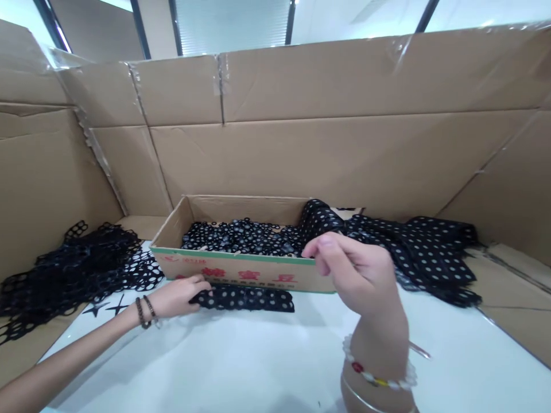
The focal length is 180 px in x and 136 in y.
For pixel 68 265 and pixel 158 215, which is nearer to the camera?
pixel 68 265

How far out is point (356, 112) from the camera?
0.53 meters

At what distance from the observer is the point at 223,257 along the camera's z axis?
1.116 feet

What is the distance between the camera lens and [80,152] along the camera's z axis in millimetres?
380

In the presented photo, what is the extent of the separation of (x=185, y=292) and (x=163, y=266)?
4.83 inches

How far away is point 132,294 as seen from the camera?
35.6 cm

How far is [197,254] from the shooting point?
0.34 meters

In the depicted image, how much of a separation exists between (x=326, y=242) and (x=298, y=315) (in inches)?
13.07

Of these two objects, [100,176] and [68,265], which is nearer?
[68,265]

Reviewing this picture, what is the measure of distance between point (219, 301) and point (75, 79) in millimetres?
773

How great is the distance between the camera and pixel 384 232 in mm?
643

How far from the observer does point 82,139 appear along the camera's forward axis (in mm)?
380

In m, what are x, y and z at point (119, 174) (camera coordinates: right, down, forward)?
(-0.550, -0.154, 0.524)

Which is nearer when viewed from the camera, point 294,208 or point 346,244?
point 346,244

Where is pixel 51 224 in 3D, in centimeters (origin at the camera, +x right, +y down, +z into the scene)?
(-57.9, 6.3, 33.4)

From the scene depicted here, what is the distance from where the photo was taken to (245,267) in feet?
1.21

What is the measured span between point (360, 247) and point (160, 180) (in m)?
0.61

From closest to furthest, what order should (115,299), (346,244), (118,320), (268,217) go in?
(346,244) → (118,320) → (115,299) → (268,217)

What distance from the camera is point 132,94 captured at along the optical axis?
382mm

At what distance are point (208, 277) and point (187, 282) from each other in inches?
3.41

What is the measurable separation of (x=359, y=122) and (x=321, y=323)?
2.064 feet

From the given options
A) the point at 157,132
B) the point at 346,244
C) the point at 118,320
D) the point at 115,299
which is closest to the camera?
the point at 346,244

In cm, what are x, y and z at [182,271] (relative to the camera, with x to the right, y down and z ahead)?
(-20.8, 19.8, 37.6)
